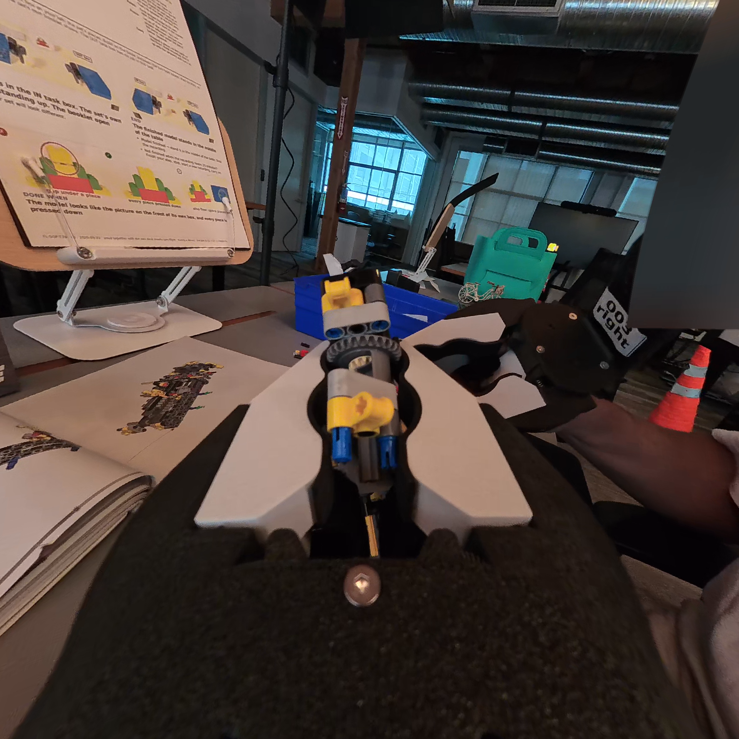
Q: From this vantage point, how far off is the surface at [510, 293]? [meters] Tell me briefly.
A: Approximately 1.303 meters.
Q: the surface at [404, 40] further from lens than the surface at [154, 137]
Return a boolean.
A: true
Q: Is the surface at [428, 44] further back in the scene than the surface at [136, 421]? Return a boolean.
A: true
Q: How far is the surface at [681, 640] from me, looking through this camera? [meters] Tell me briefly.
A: Close to 0.255 meters.
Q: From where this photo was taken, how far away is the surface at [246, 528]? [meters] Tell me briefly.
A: The surface at [246, 528] sits about 0.062 meters away.
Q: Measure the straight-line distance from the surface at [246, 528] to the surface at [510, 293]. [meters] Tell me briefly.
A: They're about 1.430 meters apart.
